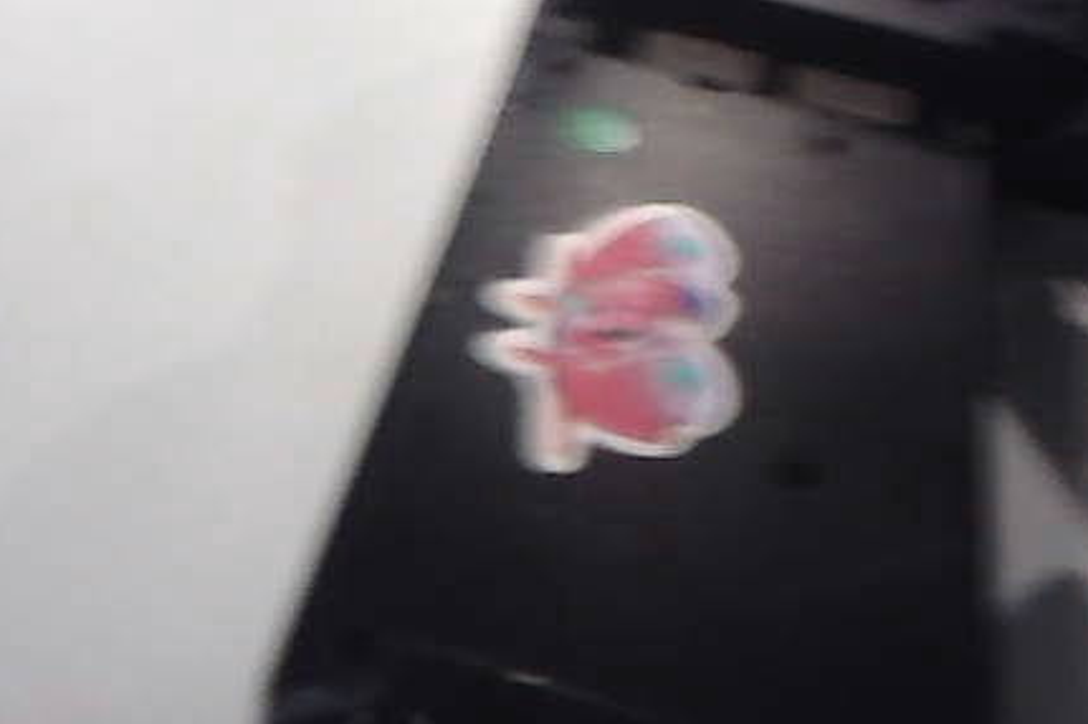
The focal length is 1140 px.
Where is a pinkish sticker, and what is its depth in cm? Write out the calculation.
Location: (623, 307)
Edge pixels: (478, 359), (735, 318)
Apparent span = sqrt((735 - 478)^2 + (359 - 318)^2) = 260 px
Physical span: about 3.7 cm
Depth = focal length * physical span / apparent span = 1140 * 3.7 / 260 = 16.2 cm
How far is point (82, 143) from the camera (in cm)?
20.3
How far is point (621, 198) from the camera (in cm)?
17.3
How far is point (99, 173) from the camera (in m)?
0.199
